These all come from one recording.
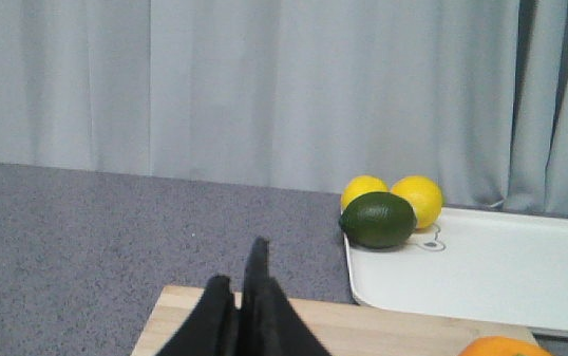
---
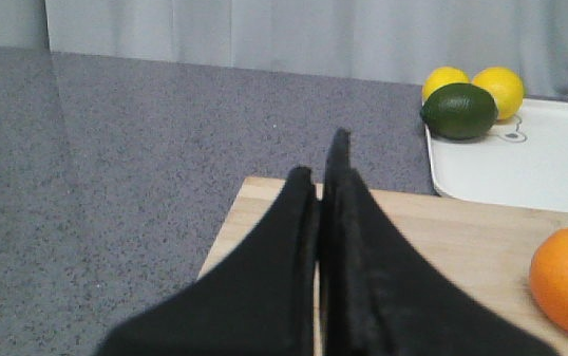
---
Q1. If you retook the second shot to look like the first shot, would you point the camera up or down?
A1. up

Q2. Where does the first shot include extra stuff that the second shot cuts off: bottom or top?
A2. top

